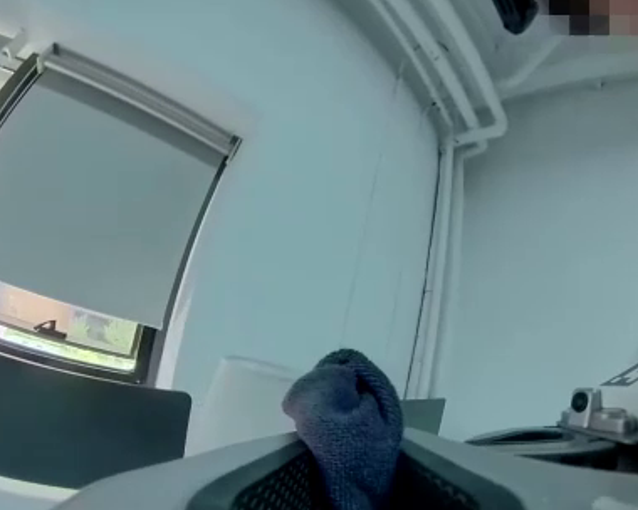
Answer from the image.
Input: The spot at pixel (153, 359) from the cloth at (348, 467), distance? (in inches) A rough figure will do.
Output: ~32 in.
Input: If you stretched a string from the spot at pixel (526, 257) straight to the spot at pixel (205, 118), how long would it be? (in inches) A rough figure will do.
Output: ~64 in.
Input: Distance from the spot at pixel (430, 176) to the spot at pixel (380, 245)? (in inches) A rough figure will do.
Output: ~30 in.
